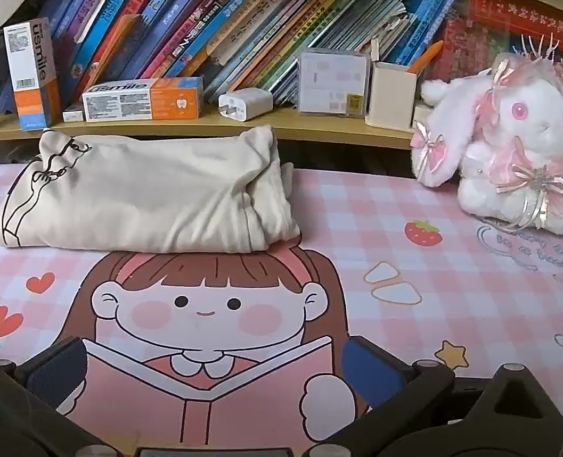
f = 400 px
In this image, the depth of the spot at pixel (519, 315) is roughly 27 centimetres.
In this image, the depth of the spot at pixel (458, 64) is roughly 43 centimetres.
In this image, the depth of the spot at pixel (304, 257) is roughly 31 centimetres.
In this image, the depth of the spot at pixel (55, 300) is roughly 25 centimetres.
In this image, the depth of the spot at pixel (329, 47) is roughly 44 centimetres.
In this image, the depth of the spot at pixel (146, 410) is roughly 19 centimetres.
